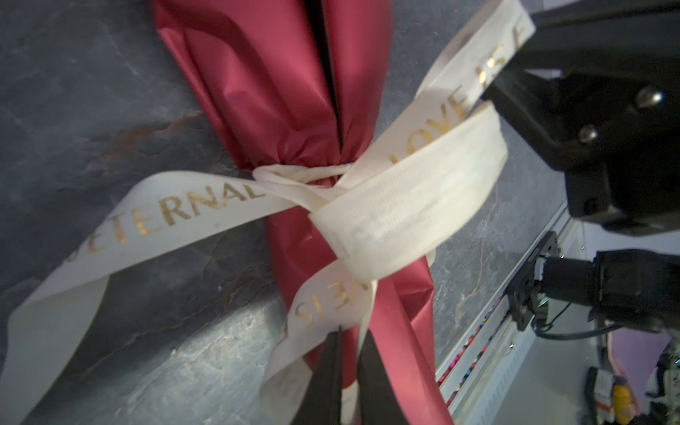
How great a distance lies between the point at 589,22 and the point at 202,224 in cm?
15.4

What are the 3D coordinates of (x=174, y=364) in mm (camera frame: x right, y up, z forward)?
(-86, -73, 120)

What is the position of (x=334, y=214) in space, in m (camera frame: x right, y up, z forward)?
(-0.003, -0.001, 0.069)

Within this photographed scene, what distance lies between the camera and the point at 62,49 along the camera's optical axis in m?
0.101

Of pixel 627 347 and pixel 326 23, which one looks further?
pixel 627 347

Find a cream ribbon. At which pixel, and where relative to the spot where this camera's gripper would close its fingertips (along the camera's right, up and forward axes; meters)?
(404,206), offset (0.017, 0.052, -0.028)

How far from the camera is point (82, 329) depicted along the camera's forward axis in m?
0.099

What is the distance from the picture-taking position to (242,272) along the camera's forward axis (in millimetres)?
139

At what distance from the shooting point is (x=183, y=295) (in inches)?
4.84

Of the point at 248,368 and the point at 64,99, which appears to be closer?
the point at 64,99

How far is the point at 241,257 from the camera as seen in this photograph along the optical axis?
13.9 centimetres

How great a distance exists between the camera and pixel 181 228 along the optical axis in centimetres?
8.6

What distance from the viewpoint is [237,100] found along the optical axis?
0.095m

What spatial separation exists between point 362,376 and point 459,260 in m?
0.232

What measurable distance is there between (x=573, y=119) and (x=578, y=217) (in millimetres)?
43

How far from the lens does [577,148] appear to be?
0.108m

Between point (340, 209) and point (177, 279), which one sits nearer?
point (340, 209)
